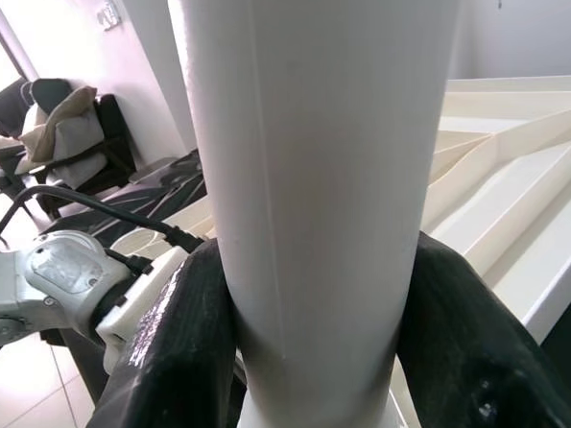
Prompt: Could you estimate how far pixel (235, 313) is from the camera? Round it.
Response: 7 centimeters

Prompt: Estimate the camera's range to pixel (500, 198). Round it.
Response: 35 centimeters

Prompt: Let me know the depth of pixel (290, 269). Round it.
Response: 6 centimeters

Prompt: When you look at this photo, can you tell me which of the two, pixel (161, 303) or pixel (386, 394), is positioned farther away from the camera that took it?
Response: pixel (386, 394)

Prompt: Now find how far pixel (290, 269) is from pixel (161, 303). Round it.
Response: 2 centimeters

Prompt: Let me check the distance from pixel (235, 313) to pixel (125, 371). Round it.
Response: 2 centimeters

Prompt: Tell me how far into the scene pixel (162, 298) sits, measured from the camera. Round it.
Response: 7 centimeters

Prompt: From where this photo was taken, how far away is pixel (125, 371)? Round it.
Response: 6 centimeters

